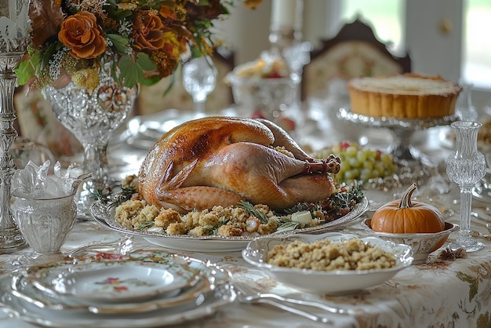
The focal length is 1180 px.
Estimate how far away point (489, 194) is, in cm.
223.9
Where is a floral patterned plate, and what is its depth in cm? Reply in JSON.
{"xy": [114, 280], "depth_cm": 165.7}
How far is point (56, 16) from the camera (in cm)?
200.5
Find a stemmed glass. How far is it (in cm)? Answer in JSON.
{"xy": [465, 177], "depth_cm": 193.0}
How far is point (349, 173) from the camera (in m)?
2.35
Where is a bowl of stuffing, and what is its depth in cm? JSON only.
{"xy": [329, 260], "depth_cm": 167.6}
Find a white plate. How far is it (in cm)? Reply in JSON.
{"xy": [210, 240], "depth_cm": 182.5}
